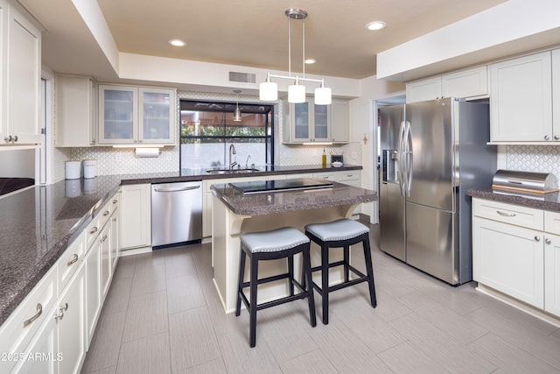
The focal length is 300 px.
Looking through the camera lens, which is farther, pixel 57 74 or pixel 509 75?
pixel 57 74

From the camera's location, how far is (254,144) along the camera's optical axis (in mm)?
5020

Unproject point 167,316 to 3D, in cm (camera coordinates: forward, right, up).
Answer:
(232, -88, -101)

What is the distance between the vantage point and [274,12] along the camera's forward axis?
8.31ft

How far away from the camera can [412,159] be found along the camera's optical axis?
306 cm

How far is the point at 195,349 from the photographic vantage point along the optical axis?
6.38 ft

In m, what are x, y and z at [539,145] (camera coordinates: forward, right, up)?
(2.69, 2.35, 0.37)

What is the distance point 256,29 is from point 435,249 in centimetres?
275

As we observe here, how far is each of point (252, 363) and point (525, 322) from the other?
203 cm

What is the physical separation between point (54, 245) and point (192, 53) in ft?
9.68

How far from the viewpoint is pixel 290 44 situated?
316 centimetres

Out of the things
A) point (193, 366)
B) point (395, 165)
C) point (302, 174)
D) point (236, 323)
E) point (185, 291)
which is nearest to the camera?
point (193, 366)

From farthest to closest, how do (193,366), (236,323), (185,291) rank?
(185,291), (236,323), (193,366)

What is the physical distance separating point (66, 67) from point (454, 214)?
3.97 m

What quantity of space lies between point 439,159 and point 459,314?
1.33m

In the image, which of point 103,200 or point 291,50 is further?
point 291,50

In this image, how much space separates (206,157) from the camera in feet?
15.3

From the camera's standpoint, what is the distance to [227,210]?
226 cm

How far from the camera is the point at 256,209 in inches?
73.5

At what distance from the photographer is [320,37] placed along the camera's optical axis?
122 inches

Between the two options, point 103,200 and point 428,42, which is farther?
point 428,42

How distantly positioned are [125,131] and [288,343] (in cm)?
321

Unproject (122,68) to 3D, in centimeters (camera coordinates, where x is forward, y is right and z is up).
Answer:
(347, -184, 138)
